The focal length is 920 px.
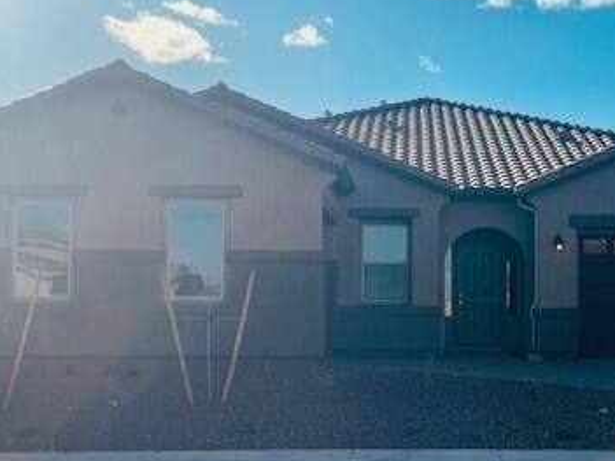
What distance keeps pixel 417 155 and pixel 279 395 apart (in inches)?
331

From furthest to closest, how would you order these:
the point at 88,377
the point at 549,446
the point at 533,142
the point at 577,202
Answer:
the point at 533,142, the point at 577,202, the point at 88,377, the point at 549,446

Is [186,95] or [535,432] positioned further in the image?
[186,95]

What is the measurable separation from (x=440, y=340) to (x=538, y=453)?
8.13 metres

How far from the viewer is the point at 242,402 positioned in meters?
12.1

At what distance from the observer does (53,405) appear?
12305 mm

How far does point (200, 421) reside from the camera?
36.5ft

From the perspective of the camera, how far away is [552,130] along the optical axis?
21914mm

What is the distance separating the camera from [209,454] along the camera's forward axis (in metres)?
9.59

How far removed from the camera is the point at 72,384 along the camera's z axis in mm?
13638

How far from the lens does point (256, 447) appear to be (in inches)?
389

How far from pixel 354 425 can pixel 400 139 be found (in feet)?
35.8

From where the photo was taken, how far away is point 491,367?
15.6 metres

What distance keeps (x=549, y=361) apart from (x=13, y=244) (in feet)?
31.3

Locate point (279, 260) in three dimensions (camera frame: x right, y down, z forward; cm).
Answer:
(-45, 48, 1497)

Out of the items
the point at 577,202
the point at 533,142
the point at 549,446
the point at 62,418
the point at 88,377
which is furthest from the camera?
the point at 533,142

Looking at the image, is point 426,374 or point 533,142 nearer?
point 426,374

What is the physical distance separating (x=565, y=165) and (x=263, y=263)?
6.66 m

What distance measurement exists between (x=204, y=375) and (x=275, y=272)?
2053 mm

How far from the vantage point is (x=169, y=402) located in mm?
12268

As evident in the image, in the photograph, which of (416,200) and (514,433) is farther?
(416,200)

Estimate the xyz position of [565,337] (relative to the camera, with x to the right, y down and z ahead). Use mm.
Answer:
(4796, 1996, 16867)

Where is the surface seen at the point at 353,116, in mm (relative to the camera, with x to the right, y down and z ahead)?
(1128, -2814, 22763)
